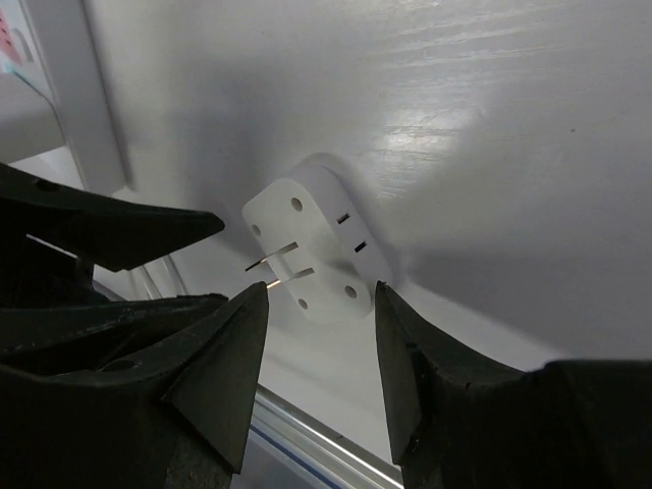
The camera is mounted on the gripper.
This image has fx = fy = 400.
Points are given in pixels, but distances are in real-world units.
spatial distance the spot at (183,425) to the spot at (171,153): 7.6 inches.
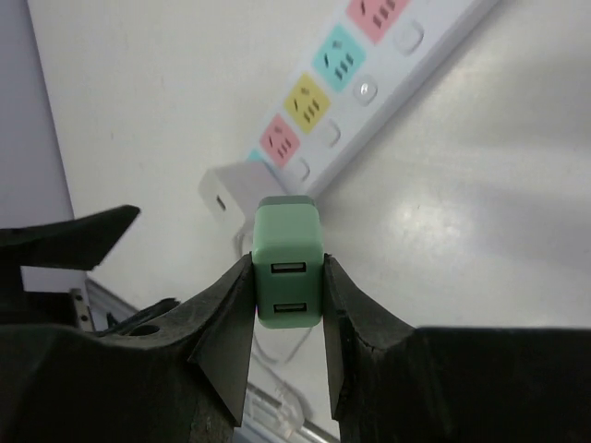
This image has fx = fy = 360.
spatial distance the spot at (330,269) to the spot at (451,20): 6.7 inches.
